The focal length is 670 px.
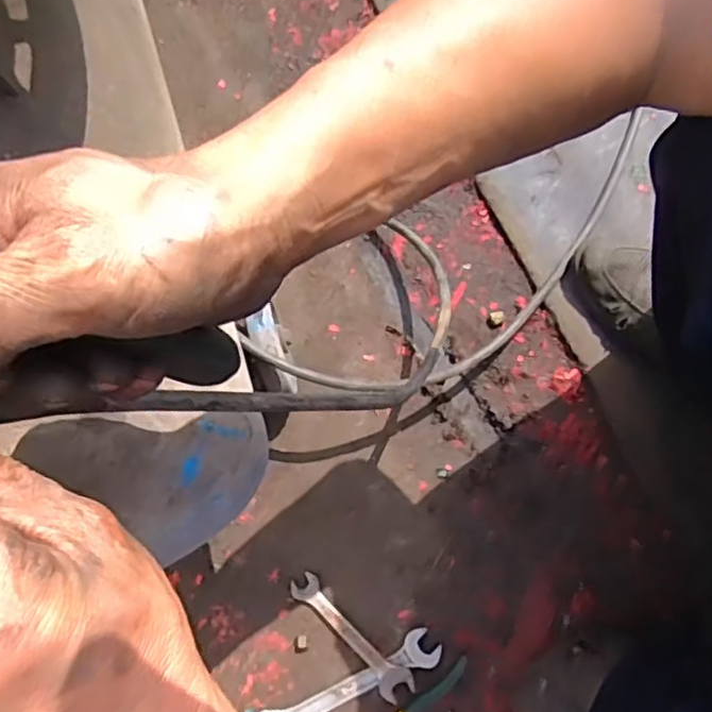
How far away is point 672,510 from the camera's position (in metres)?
0.679

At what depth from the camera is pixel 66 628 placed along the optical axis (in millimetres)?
174

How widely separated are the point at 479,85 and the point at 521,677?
57.9 cm

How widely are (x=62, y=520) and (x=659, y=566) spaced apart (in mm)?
627

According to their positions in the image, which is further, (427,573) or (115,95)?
(427,573)

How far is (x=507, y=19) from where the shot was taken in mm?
264

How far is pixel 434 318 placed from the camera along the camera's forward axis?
756 millimetres

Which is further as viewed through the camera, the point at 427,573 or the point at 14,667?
the point at 427,573

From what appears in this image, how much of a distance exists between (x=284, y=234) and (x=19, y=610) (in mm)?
131

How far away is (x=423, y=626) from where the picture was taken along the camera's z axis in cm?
67.4

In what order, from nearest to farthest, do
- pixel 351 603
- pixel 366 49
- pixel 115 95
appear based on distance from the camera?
pixel 366 49 → pixel 115 95 → pixel 351 603

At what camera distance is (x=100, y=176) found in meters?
0.193

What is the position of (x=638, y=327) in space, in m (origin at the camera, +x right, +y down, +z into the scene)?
(0.290, -0.029, 0.677)

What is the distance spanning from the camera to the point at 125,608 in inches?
7.52

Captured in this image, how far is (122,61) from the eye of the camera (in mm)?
464

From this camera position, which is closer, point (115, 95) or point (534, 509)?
point (115, 95)

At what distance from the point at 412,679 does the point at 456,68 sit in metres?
0.590

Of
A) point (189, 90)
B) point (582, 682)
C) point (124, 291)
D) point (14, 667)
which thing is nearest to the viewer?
point (14, 667)

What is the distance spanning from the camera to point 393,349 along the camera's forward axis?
74.2 cm

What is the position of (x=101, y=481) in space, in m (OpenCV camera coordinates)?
(-0.127, 0.063, 0.343)

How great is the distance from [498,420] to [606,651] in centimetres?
24.1

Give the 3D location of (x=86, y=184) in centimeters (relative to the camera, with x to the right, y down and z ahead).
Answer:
(-7.6, -4.8, 19.0)

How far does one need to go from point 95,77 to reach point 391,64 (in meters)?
0.271
